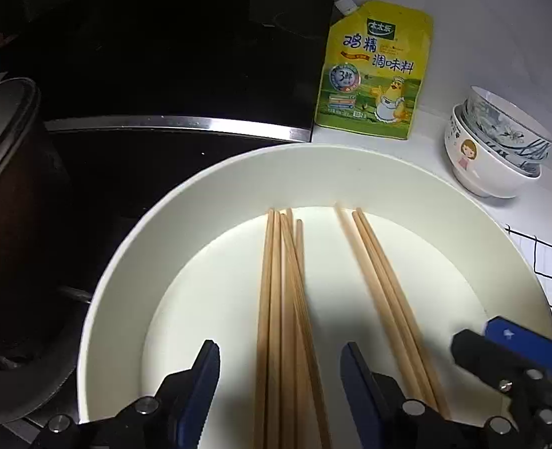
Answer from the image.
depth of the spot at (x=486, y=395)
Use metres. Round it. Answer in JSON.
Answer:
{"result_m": 0.16}
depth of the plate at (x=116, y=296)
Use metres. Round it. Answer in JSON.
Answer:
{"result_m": 0.14}
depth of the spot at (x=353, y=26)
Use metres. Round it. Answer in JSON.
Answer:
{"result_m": 0.29}
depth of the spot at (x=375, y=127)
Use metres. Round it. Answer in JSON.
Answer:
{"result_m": 0.36}
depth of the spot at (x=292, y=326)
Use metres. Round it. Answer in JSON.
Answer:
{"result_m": 0.18}
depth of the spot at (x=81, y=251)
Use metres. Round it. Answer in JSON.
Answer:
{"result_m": 0.19}
